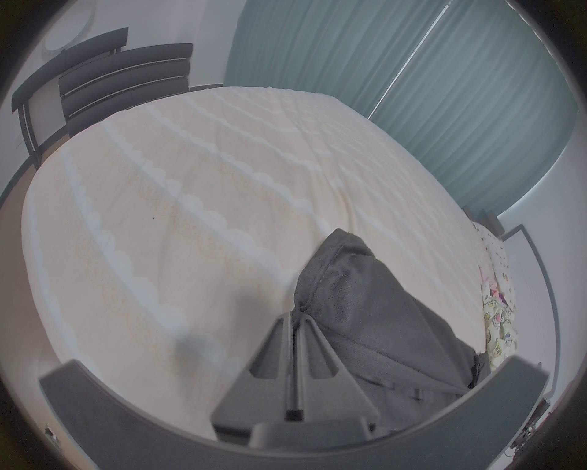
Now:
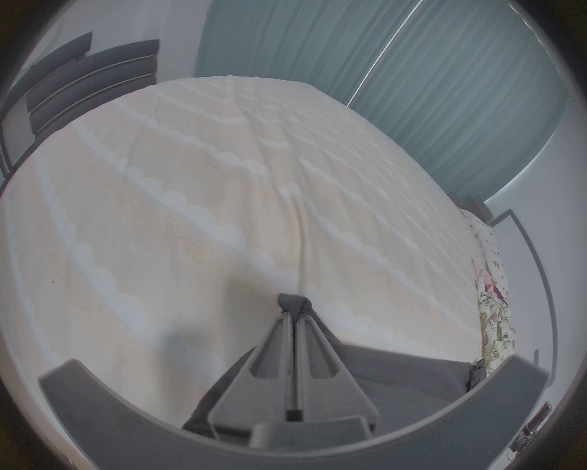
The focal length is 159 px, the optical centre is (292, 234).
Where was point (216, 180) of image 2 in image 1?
[288, 171]
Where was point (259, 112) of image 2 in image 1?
[302, 124]
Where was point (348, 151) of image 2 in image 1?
[371, 161]
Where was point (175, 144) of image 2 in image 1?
[251, 142]
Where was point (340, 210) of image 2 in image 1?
[367, 202]
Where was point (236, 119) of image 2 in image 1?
[289, 129]
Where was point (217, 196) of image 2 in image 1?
[291, 181]
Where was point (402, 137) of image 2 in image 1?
[419, 150]
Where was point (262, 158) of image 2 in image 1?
[314, 161]
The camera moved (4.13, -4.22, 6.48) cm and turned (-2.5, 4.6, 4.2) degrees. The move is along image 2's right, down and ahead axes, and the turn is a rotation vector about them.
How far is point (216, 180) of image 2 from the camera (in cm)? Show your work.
Same point in image 1: (288, 171)
Lens distortion: too large to triangulate
Estimated depth ≈ 13.1 cm
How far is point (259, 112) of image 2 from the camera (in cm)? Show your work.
Same point in image 1: (302, 124)
Lens distortion: too large to triangulate
Estimated depth ≈ 24.5 cm
